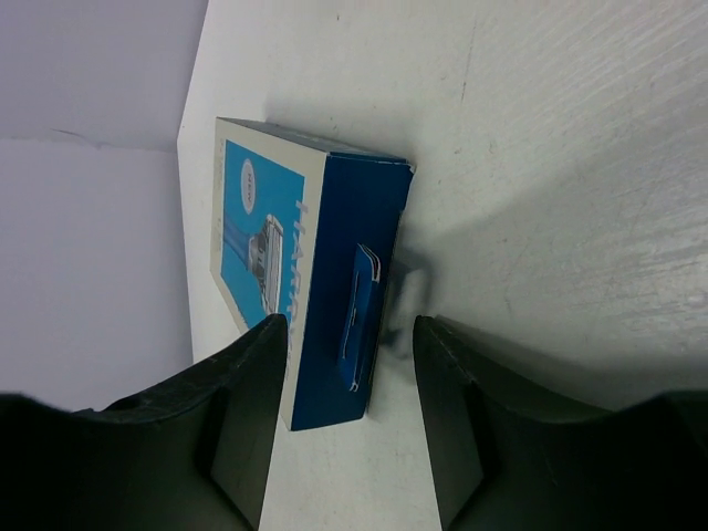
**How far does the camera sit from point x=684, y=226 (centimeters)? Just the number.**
8.1

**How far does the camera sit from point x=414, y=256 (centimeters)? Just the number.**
15.8

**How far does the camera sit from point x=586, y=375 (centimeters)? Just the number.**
10.0

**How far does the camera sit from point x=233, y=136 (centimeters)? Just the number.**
25.4

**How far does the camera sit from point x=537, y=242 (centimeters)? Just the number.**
11.1

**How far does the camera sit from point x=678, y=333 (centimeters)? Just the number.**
8.3

